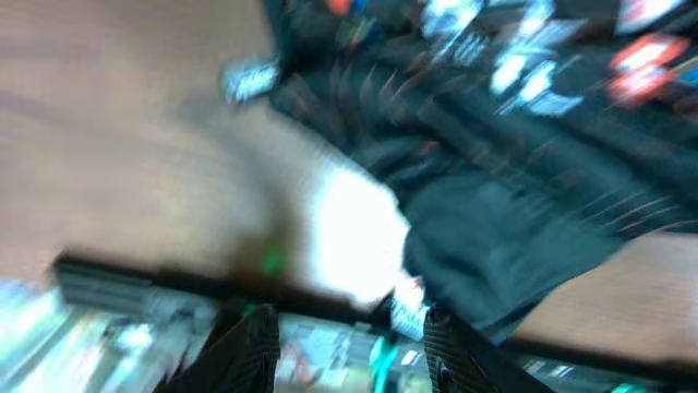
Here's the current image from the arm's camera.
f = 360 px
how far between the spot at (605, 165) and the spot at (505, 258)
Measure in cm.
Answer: about 10.1 centimetres
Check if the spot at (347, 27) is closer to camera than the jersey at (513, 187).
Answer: yes
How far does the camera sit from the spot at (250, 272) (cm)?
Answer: about 34.9 centimetres
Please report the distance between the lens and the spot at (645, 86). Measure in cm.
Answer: about 22.3 centimetres
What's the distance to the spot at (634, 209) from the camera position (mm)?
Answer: about 261 millimetres
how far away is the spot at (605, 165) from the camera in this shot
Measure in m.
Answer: about 0.249 metres
